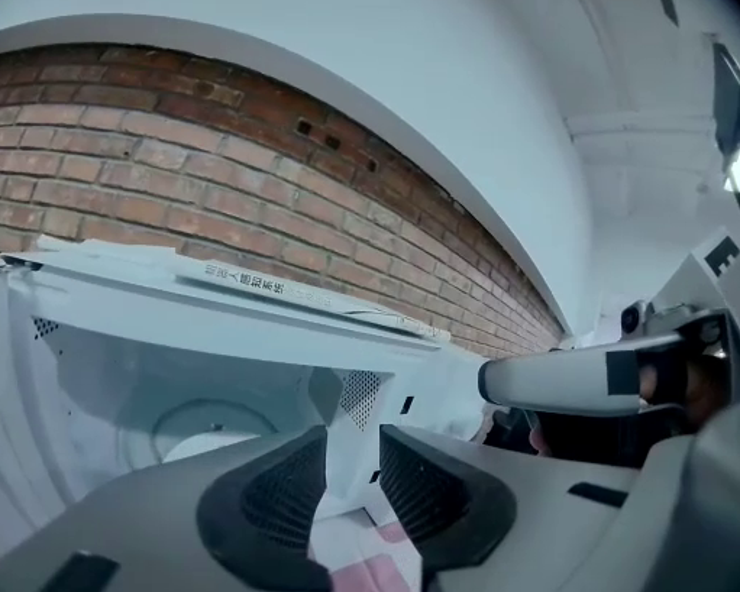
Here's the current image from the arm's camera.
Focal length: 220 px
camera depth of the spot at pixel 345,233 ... 535 mm
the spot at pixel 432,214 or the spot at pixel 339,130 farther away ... The spot at pixel 432,214
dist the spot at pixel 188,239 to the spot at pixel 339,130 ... 427 mm
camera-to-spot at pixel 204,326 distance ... 102 mm
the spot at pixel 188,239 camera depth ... 350 mm
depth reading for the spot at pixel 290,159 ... 434 mm
